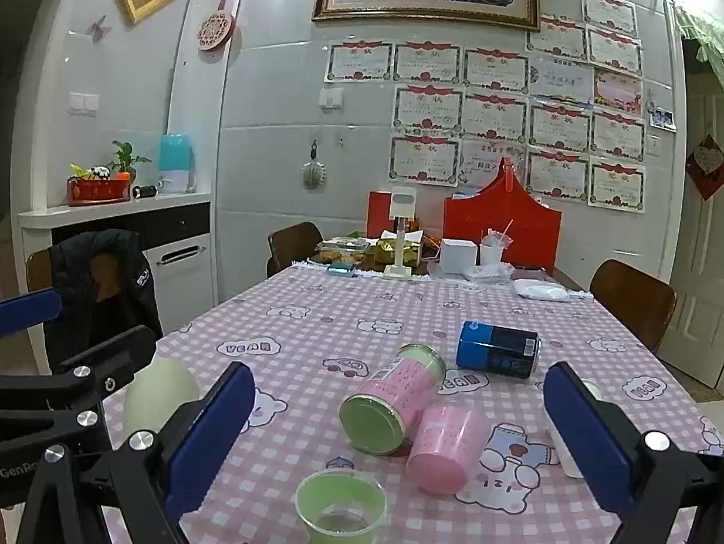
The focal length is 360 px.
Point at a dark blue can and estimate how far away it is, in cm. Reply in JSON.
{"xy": [495, 349], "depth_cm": 46.4}
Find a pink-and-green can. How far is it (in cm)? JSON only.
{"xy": [391, 400], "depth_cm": 31.0}
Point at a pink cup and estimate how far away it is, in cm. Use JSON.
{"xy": [446, 447], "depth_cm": 26.1}
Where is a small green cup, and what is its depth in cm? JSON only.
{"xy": [342, 510], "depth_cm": 24.1}
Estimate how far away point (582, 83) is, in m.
1.22
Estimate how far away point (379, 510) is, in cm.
22.0
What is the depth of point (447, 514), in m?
0.24
